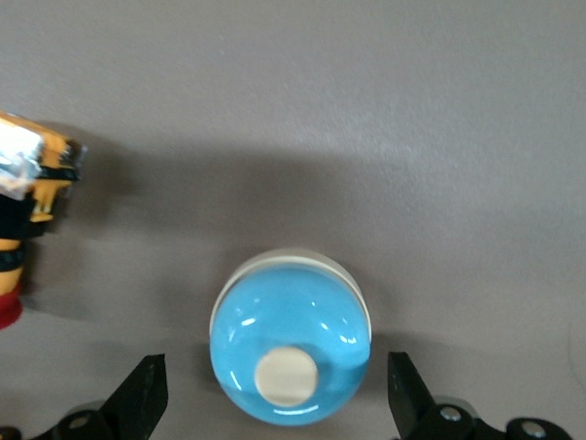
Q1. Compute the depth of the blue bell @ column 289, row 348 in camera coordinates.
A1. 11.8cm.

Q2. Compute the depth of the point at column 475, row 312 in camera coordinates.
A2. 15.3cm.

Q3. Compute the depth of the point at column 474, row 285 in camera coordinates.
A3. 15.2cm.

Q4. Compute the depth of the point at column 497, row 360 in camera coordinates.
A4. 15.6cm.

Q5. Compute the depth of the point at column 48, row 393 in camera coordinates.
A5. 16.4cm.

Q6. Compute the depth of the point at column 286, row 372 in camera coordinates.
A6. 11.8cm.

